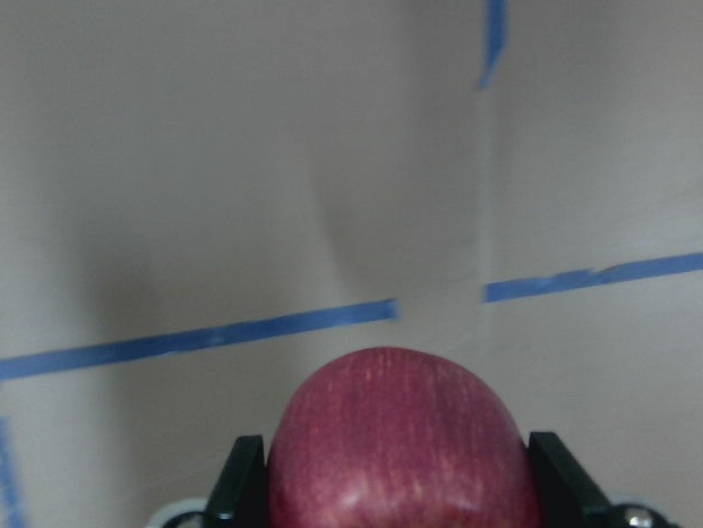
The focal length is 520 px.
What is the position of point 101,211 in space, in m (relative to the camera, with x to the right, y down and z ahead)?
(-0.113, -0.024, 0.238)

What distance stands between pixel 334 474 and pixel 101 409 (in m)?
0.17

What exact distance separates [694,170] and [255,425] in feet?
0.89

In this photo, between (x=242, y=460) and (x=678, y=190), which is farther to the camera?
(x=678, y=190)

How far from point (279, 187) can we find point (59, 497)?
0.19 meters

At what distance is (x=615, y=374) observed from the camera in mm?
303

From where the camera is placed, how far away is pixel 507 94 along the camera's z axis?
25.5 cm

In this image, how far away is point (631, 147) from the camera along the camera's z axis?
272mm

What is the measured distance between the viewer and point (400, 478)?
0.13m

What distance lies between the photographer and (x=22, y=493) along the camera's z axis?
0.26 meters

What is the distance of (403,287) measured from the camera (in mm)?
269

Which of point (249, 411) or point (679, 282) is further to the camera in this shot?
point (679, 282)

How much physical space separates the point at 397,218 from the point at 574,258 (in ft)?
0.33

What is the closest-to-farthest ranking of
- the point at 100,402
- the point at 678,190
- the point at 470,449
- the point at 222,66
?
the point at 470,449, the point at 222,66, the point at 100,402, the point at 678,190

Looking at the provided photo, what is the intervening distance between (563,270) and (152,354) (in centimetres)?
21.6

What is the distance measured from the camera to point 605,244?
0.28 meters

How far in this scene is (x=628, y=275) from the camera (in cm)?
28.9

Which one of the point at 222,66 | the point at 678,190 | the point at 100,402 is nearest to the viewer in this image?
the point at 222,66

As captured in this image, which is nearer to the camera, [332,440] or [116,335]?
[332,440]

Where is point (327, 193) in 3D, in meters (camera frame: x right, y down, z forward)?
(-0.011, -0.034, 0.252)

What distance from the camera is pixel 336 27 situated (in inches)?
9.26

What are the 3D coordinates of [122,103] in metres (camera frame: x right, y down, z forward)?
(-0.100, -0.070, 0.229)

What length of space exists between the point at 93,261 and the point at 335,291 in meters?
0.11
